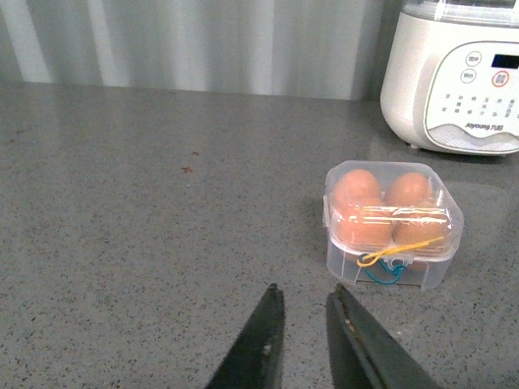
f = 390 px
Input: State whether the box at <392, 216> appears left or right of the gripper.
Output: right
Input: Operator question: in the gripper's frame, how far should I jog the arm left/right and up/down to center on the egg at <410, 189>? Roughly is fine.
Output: right by 11 centimeters, down by 8 centimeters
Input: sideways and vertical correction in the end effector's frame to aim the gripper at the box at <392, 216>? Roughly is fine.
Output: right by 8 centimeters, down by 8 centimeters
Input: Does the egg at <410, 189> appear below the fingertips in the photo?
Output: no
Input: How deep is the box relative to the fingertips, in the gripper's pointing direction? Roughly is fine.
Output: 17 centimeters
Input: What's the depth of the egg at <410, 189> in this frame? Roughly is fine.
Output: 33 centimeters
